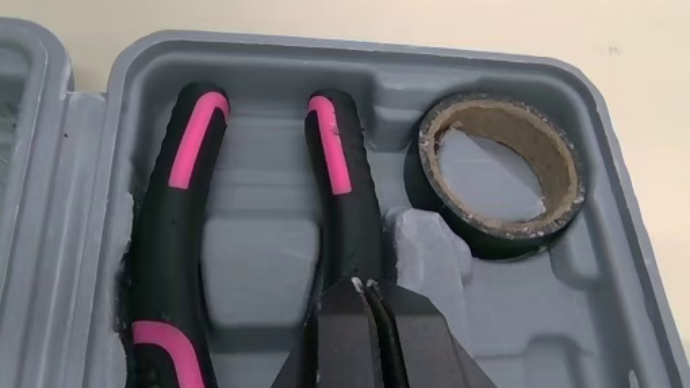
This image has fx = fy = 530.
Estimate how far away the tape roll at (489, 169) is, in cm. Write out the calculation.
Real span ≈ 4.2 cm
Opposite edges: (425, 116), (562, 228)
Span in the image = sqrt((562 - 425)^2 + (228 - 116)^2) = 177 px
Distance from the camera = focal length * real span / span in the image = 530 * 4.2 / 177 = 12.6 cm
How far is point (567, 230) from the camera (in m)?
0.127
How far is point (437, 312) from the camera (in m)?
0.082
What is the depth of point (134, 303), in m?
0.103
